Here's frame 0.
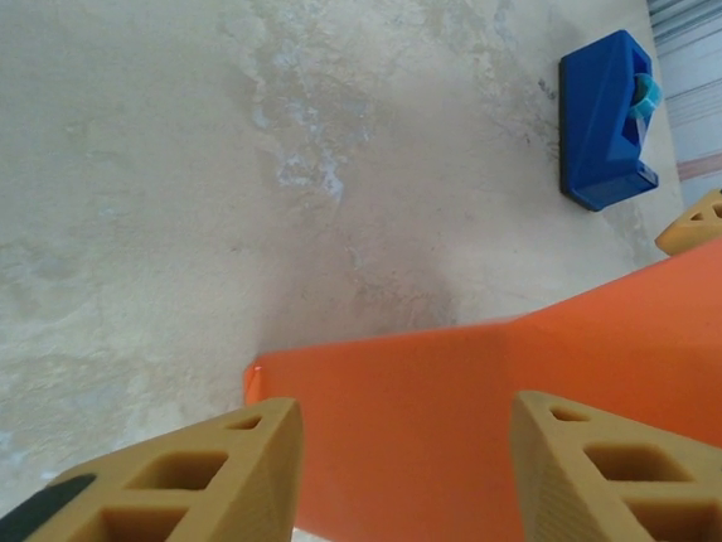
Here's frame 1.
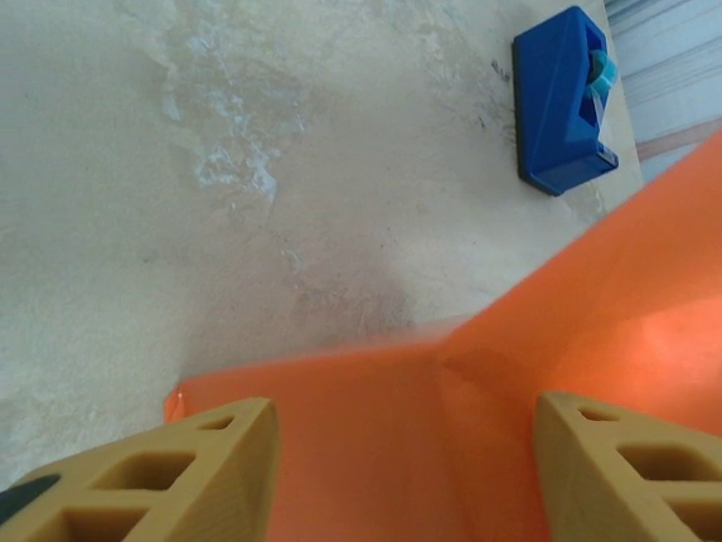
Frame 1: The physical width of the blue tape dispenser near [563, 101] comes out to 0.084 meters.
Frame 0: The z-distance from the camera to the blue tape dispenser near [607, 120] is 0.432 meters.
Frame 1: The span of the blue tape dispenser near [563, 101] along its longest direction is 0.157 meters.
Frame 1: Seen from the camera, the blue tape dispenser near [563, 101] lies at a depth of 0.415 meters.
